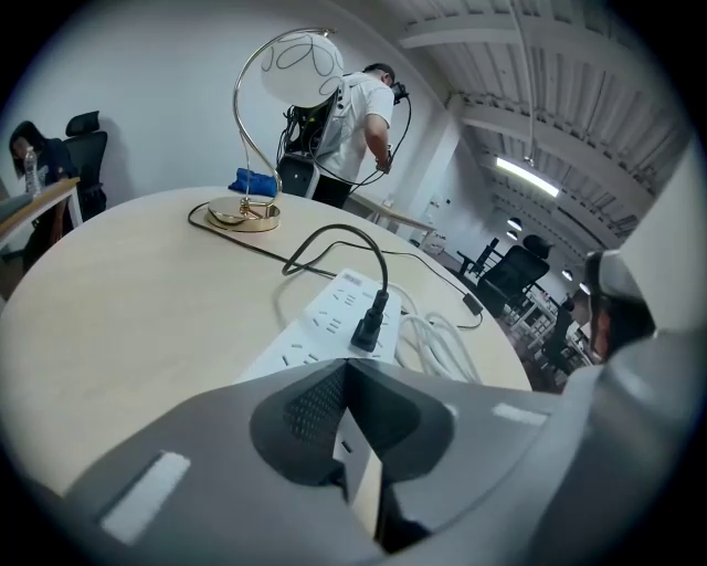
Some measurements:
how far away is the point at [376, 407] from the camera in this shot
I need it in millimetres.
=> That's 76 millimeters.
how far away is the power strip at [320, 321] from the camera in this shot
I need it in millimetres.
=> That's 132 millimeters.
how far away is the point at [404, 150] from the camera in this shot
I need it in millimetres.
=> That's 1850 millimeters.
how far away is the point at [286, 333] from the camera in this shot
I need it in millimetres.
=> That's 112 millimeters.
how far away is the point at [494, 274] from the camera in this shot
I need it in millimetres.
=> That's 1114 millimeters.
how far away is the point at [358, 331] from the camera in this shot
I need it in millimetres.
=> That's 137 millimeters.
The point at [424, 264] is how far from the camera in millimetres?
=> Approximately 461 millimeters.
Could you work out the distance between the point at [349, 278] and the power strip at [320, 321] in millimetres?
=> Approximately 82 millimeters.
